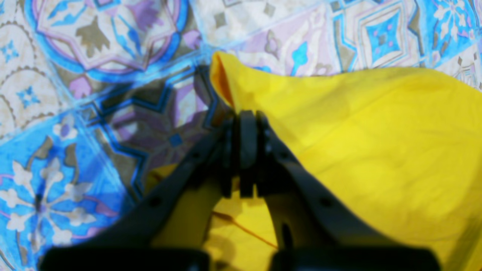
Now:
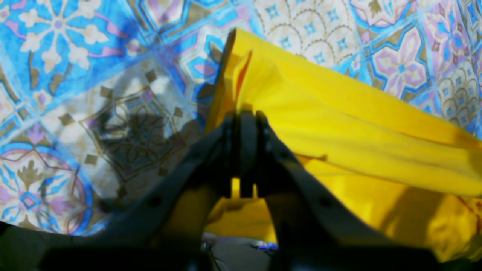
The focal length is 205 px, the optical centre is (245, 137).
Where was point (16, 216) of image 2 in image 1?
out of view
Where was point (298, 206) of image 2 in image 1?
on the gripper
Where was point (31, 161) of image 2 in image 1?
out of view
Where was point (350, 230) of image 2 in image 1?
on the gripper
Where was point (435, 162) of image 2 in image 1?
out of view
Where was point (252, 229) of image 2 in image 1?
out of view
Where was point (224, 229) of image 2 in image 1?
out of view
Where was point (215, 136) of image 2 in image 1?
on the gripper
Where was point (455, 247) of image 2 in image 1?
out of view
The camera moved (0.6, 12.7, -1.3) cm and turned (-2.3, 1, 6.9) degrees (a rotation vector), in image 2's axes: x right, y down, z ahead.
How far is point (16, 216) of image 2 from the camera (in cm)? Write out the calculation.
In image 1: out of view, so can't triangulate
Depth ≈ 14.0 cm
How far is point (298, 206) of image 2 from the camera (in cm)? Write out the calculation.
In image 1: it moves with the camera, so can't triangulate
Depth ≈ 6.8 cm
